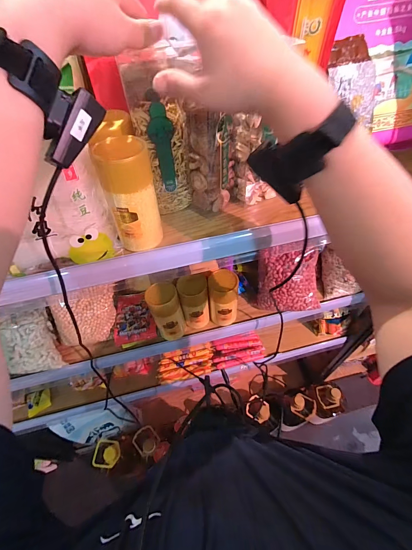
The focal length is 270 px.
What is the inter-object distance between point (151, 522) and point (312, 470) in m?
0.173

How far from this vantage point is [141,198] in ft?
1.098

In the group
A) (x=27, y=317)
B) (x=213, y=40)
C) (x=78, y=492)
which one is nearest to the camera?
(x=213, y=40)

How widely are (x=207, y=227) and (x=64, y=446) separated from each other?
1564 mm

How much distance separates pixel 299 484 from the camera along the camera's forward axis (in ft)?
0.883

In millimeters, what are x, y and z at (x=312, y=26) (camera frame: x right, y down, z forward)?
(129, -300, 328)

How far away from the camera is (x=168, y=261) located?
399mm

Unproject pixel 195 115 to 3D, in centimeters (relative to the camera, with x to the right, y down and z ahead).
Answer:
(-1.2, -19.0, 32.3)

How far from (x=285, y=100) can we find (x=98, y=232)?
26.3 cm

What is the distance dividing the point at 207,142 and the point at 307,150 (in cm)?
15.3

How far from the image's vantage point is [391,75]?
43.8cm

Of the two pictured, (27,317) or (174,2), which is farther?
(27,317)

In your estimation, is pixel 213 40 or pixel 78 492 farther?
pixel 78 492

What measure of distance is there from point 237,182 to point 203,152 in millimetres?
96

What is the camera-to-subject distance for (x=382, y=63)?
429 millimetres

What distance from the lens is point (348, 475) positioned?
26.0 centimetres

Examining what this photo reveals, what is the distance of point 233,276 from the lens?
562mm

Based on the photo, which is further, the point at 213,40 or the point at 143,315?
the point at 143,315

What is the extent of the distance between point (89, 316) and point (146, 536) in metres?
0.442

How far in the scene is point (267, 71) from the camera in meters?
0.218

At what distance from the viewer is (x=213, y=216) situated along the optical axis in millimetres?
441

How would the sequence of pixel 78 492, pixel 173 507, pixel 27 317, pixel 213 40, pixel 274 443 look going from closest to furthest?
pixel 213 40
pixel 173 507
pixel 274 443
pixel 27 317
pixel 78 492

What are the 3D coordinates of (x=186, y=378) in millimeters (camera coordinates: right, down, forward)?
(-64, 334, 880)
